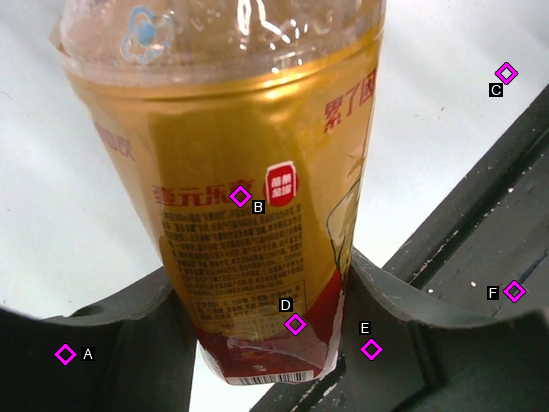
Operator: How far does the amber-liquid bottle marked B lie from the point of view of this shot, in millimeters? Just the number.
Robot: 63
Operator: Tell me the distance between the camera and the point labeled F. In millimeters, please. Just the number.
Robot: 286
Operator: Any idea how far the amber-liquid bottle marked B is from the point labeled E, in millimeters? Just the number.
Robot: 59
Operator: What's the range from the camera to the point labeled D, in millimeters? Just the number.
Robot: 99
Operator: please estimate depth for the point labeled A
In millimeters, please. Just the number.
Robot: 49
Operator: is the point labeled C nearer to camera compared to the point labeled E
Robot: No.
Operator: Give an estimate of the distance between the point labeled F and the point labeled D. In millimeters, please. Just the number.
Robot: 276
